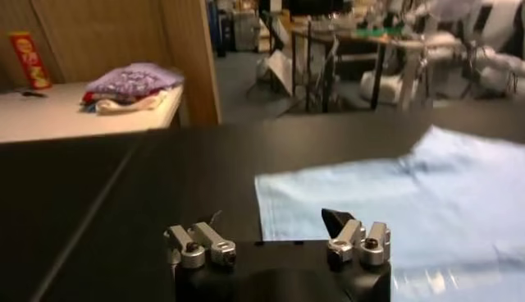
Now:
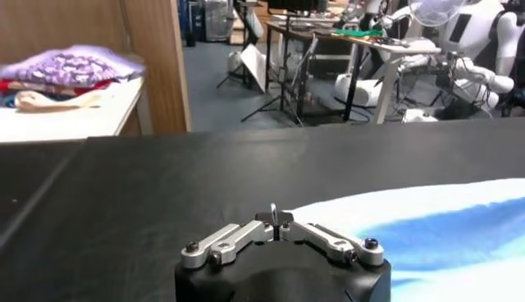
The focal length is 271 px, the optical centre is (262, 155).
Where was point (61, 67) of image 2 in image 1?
[125, 81]
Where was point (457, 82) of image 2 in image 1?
[481, 72]
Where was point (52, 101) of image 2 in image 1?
[120, 106]
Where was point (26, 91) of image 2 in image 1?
[103, 100]
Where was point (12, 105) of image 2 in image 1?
[94, 110]
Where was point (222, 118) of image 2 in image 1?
[252, 121]
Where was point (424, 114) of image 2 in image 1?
[449, 104]
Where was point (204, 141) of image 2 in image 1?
[230, 128]
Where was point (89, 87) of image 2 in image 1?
[145, 94]
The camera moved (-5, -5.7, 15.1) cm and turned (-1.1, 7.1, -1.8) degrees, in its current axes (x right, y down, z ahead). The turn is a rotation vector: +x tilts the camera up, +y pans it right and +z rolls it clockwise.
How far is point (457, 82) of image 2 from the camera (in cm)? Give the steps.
Same point in image 1: (481, 72)
Lens distortion: small
Corrected for the turn = (481, 72) rotated by (1.1, -7.1, 1.8) degrees = (434, 80)
Disparity in x = 434 - 457 = -23 px
Pixels from centre = 434 - 262 = 172 px
Depth = (focal length * move right - pixels from centre * move ahead) / disparity = (271 * (-5) - 172 * 15.1) / (-23) = (-1355 - 2597.2) / (-23) = -3952.2 / (-23) = 171.8 cm
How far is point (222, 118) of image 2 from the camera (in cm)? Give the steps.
Same point in image 1: (252, 121)
Lens distortion: small
Corrected for the turn = (252, 121) rotated by (1.1, -7.1, 1.8) degrees = (219, 114)
Disparity in y = 114 - 118 = -4 px, too small to triangulate
Estimated depth ~ 240.3 cm
